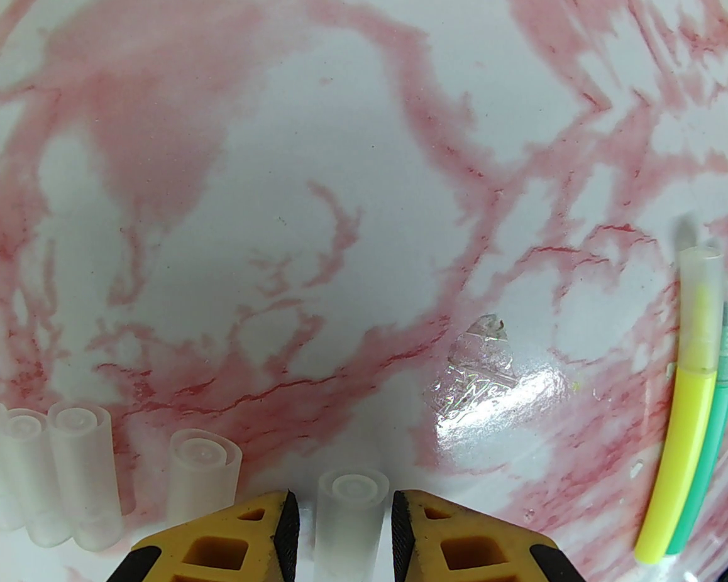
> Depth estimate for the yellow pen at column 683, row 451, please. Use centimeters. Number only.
10.1
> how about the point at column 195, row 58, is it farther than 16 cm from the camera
nope
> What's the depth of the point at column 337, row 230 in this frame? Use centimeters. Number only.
8.0
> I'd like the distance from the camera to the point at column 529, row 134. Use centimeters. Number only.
8.2
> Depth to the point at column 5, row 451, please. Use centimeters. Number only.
7.4
